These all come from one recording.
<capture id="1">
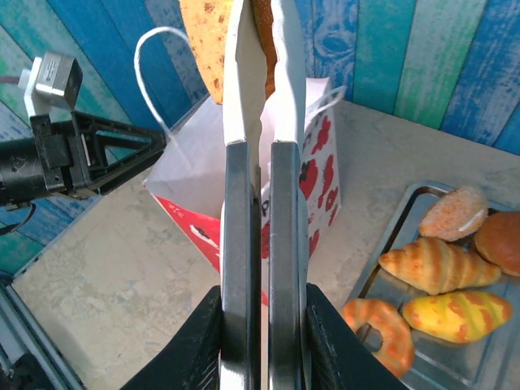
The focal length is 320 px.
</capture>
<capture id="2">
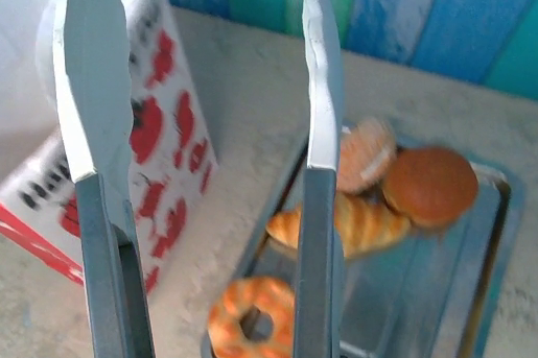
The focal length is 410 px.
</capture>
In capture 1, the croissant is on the right.
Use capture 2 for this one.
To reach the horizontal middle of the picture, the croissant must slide left.
